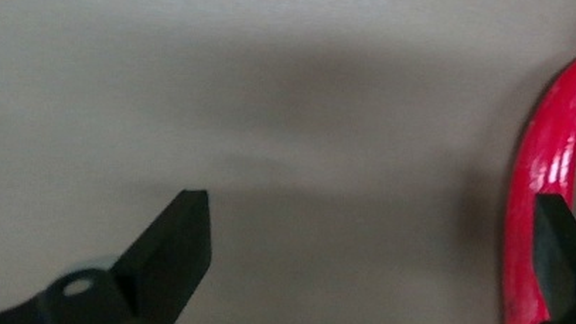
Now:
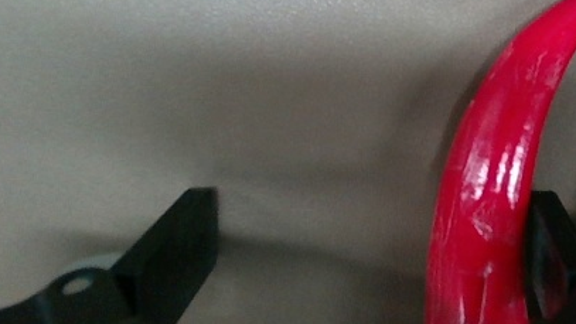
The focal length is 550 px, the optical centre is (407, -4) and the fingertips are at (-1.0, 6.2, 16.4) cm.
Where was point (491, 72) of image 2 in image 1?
[545, 103]
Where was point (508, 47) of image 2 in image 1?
[555, 85]
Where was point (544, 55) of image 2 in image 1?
out of view
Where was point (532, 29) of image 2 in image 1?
[570, 72]
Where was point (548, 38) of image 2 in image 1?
out of view
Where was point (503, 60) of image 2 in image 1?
[552, 94]
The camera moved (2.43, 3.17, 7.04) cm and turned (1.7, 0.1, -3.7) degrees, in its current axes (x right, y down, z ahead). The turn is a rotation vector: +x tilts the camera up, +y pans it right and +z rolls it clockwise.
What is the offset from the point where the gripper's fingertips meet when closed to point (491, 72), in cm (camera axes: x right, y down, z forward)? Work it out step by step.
In image 1: (545, 103)
Lens distortion: small
Corrected for the turn = (545, 103) rotated by (-1.7, -0.1, 3.7) degrees = (537, 129)
Parallax in y = 129 − 72 = 57 px
Pixels from centre = 129 − (-4) = 133 px
Depth = (focal length × move down − pixels from centre × move ahead) / parallax = (550 × 3.17 − 133 × 7.04) / 57 = (1743.5 − 936.32) / 57 = 807.18 / 57 = 14.2 cm
Right of the camera = (x − centre x) × depth / focal length = (491 − 407) × 14.2 / 550 = 2.2 cm
Down from the camera = (y − centre y) × depth / focal length = (72 − (-4)) × 14.2 / 550 = 2.0 cm
Offset = (right, down, depth) − fingertips = (2.2, 2.0, 14.2) − (-1.0, 6.2, 16.4) = (3.2, -4.2, -2.2) cm
Between the fingers? no
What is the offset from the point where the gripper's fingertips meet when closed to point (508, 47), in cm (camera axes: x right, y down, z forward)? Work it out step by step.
In image 1: (555, 85)
Lens distortion: small
Corrected for the turn = (555, 85) rotated by (-1.7, -0.1, 3.7) degrees = (548, 111)
Parallax in y = 111 − 47 = 64 px
Pixels from centre = 111 − (-4) = 115 px
Depth = (focal length × move down − pixels from centre × move ahead) / parallax = (550 × 3.17 − 115 × 7.04) / 64 = (1743.5 − 809.6) / 64 = 933.9 / 64 = 14.6 cm
Right of the camera = (x − centre x) × depth / focal length = (508 − 407) × 14.6 / 550 = 2.7 cm
Down from the camera = (y − centre y) × depth / focal length = (47 − (-4)) × 14.6 / 550 = 1.4 cm
Offset = (right, down, depth) − fingertips = (2.7, 1.4, 14.6) − (-1.0, 6.2, 16.4) = (3.7, -4.8, -1.8) cm
Between the fingers? no
